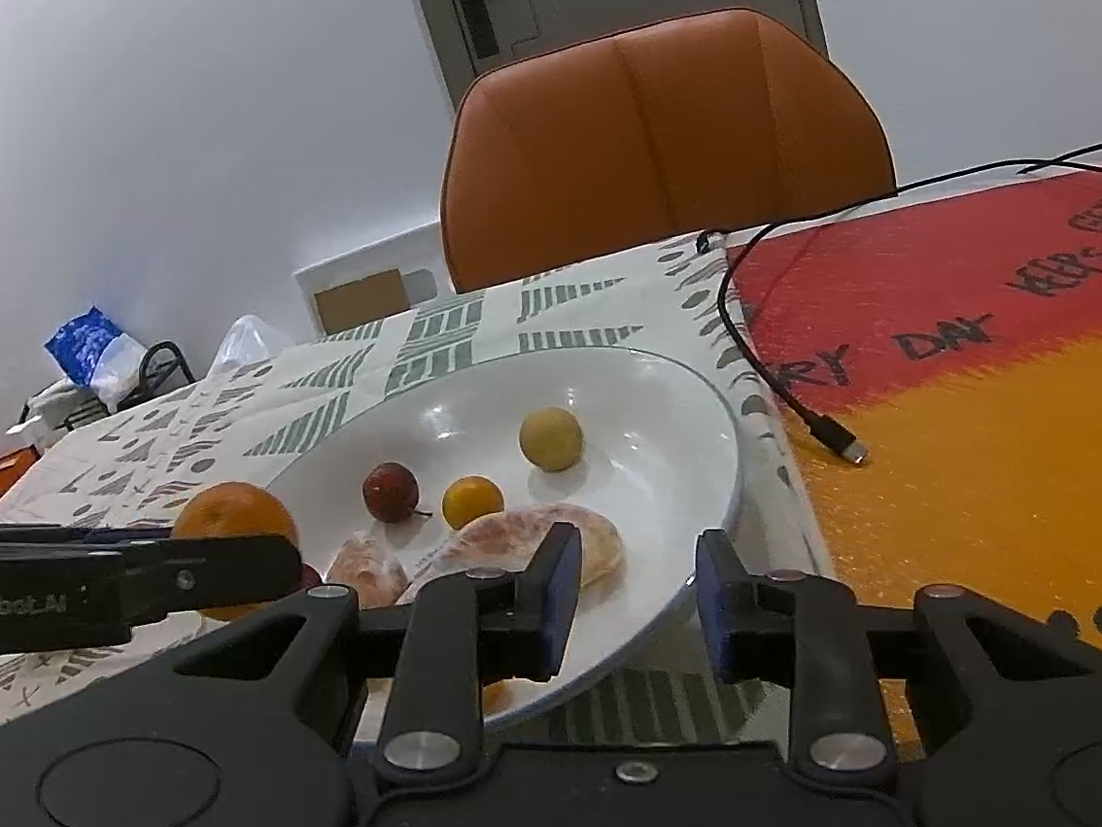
From the camera, which is not to the left of the other, the small orange fruit seen at 224,509 or the small yellow fruit seen at 548,434? Format: JSON
Answer:
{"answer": "the small yellow fruit"}
If an object sitting exactly at the photo's centre swapped places with the small orange fruit seen at 224,509, which way would that object move, right or left? Format: JSON
Answer:
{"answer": "left"}
Is `depth(the small yellow fruit seen at 548,434) - depth(the small orange fruit seen at 224,509)` positive or negative? Format: JSON
Answer:
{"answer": "positive"}
